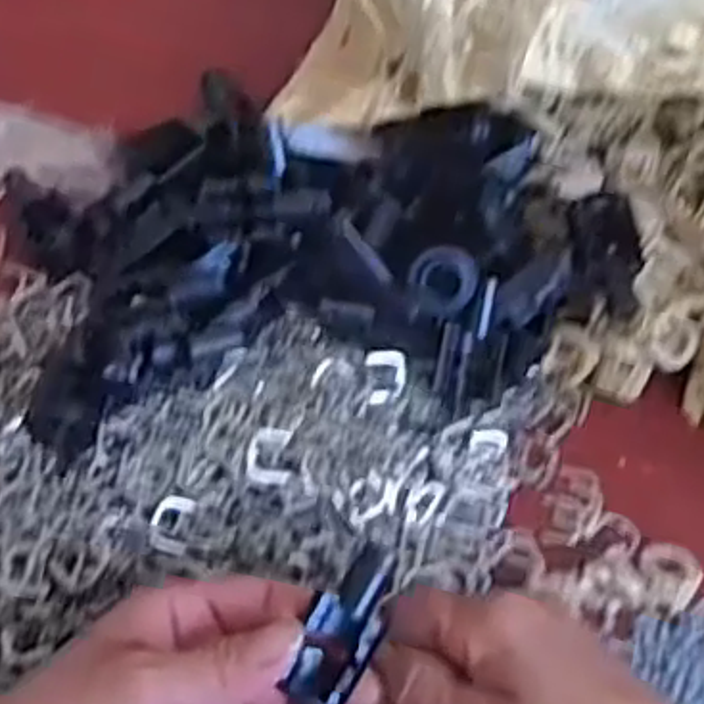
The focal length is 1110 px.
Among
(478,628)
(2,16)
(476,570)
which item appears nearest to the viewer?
(478,628)

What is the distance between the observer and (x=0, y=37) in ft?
1.91

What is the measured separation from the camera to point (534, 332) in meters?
0.46

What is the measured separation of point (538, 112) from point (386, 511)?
18.2cm

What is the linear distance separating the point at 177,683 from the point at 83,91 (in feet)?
1.13

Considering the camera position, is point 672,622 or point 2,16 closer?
point 672,622

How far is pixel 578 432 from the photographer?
18.69 inches

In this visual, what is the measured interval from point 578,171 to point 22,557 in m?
0.28

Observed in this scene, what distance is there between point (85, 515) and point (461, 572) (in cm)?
14.9

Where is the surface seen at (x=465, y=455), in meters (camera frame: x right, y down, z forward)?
(0.047, 0.043, 0.462)

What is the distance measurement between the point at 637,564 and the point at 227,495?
166mm

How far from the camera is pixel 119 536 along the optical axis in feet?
1.35

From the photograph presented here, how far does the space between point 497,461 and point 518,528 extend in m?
0.03

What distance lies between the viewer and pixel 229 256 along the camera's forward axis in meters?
0.46

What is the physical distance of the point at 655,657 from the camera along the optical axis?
1.415ft

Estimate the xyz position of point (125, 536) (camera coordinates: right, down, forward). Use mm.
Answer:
(-84, 68, 412)

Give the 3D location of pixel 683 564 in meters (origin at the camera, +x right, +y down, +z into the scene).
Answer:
(0.131, 0.084, 0.440)

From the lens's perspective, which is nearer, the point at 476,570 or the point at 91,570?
the point at 91,570

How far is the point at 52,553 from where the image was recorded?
40.9cm

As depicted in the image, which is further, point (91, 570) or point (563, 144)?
point (563, 144)

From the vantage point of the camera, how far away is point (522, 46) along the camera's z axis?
397mm

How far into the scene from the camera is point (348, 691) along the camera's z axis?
34.6 cm

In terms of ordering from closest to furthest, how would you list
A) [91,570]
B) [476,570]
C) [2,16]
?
[91,570], [476,570], [2,16]
